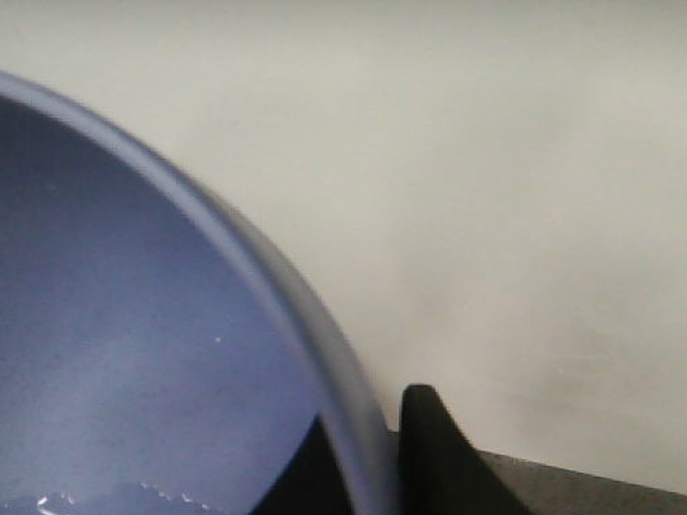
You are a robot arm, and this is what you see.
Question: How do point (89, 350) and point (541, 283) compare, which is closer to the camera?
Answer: point (89, 350)

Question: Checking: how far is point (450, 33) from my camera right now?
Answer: 256 mm

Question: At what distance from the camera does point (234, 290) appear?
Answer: 144 mm

